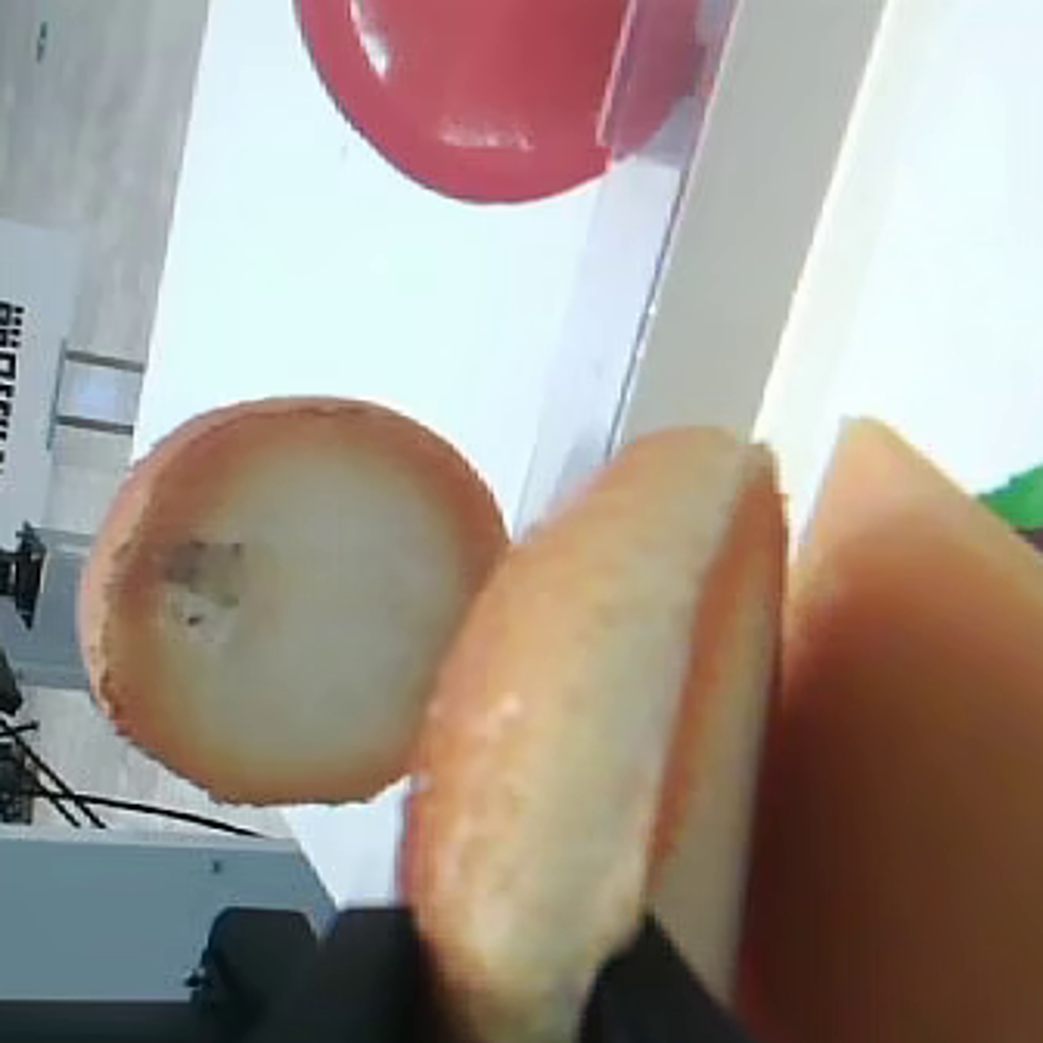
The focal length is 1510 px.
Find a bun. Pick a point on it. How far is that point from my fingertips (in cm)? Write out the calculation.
Where the fingertips would meet: pixel (490, 1003), depth ~ 12.2 cm
Bun: pixel (290, 563), depth ~ 32.0 cm
Ahead = object depth - fingertip depth = 32.0 - 12.2 = 19.8 cm
Right of the fingertips ~ -4.3 cm
Down from the fingertips ~ -5.2 cm
Straight-line distance = sqrt(ahead**2 + right**2 + down**2) = sqrt(19.8**2 + (-4.3)**2 + (-5.2)**2) = 20.9 cm
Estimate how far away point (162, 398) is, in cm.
65.7
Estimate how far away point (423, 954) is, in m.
0.11
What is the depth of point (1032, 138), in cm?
22.9
